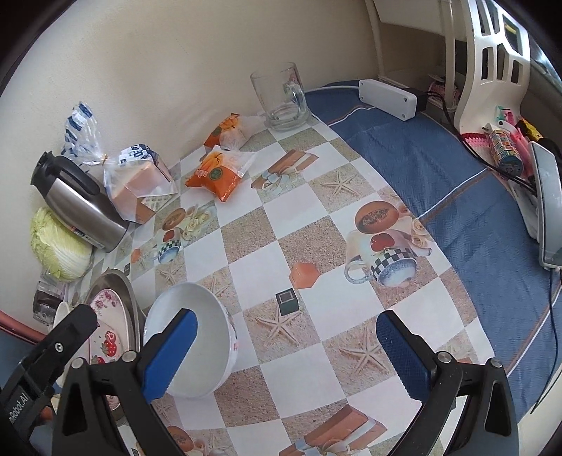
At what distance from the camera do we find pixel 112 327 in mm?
231

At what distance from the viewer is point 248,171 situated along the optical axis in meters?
0.318

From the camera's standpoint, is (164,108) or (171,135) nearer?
(164,108)

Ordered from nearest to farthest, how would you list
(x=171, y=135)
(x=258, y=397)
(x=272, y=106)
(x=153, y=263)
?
(x=258, y=397) < (x=153, y=263) < (x=272, y=106) < (x=171, y=135)

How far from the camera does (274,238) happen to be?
0.817 ft

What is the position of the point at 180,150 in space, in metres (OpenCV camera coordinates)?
(-0.238, -0.222, 0.417)

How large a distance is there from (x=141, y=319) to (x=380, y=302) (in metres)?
0.250

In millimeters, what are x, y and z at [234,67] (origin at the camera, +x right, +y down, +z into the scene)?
(-101, -363, 312)

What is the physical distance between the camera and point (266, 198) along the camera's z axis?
283mm

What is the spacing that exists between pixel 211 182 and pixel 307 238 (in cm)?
16.2

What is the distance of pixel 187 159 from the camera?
0.411 meters

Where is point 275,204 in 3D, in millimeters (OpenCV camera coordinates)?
(-12, -55, 273)

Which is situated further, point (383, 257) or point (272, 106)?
point (272, 106)

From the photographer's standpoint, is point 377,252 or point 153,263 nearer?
point 377,252

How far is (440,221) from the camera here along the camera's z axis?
19.5 cm

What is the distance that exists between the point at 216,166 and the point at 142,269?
20.9 centimetres

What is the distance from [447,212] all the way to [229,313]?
0.903ft

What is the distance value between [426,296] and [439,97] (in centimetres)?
39.6

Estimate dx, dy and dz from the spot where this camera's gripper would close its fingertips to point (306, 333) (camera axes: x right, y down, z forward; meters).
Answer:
(0.019, 0.045, 0.063)

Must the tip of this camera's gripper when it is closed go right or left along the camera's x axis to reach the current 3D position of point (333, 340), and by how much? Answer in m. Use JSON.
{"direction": "right", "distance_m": 0.044}

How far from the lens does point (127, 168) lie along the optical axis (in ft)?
0.898

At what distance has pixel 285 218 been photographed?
258 mm

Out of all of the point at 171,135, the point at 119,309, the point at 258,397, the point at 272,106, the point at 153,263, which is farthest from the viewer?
the point at 171,135

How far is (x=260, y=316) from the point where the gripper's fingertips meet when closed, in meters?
0.095

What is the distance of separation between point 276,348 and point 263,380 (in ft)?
0.116

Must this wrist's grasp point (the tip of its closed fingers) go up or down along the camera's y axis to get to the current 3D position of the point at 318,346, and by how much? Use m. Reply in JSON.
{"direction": "down", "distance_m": 0.055}

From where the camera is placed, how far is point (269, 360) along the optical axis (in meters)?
0.190
